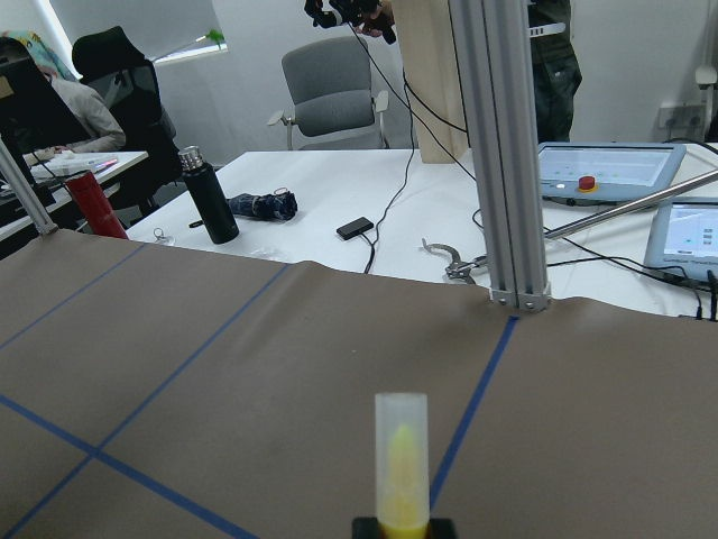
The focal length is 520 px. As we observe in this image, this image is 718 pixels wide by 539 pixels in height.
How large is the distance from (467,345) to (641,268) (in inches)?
13.71

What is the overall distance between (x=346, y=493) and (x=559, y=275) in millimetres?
497

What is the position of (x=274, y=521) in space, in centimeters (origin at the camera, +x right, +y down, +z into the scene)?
(-7.9, 23.7, 48.3)

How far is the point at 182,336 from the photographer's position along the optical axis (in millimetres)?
747

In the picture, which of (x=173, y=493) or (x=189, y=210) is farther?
(x=189, y=210)

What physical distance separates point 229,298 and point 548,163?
0.691 metres

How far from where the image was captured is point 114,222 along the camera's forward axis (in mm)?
1143

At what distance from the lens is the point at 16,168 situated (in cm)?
109.9

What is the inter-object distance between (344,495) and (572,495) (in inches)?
7.94

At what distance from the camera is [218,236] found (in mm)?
1150

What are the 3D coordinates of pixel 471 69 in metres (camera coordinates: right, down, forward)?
(0.105, -0.186, 0.485)

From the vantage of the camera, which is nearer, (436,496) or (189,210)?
(436,496)

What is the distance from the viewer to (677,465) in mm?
437

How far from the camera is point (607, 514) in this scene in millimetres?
419

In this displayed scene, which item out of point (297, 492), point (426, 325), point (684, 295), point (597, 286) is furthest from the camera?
point (597, 286)

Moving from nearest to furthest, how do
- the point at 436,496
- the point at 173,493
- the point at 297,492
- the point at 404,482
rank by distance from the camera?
the point at 404,482, the point at 436,496, the point at 297,492, the point at 173,493

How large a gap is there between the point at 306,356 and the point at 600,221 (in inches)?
21.93

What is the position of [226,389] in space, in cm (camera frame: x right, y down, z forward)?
(-16.4, 15.0, 63.9)

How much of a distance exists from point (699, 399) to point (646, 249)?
358 millimetres

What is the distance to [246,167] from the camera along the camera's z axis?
1.487 m

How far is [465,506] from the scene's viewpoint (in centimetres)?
45.1

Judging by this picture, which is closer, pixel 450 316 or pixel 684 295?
pixel 450 316

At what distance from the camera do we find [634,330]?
22.08 inches
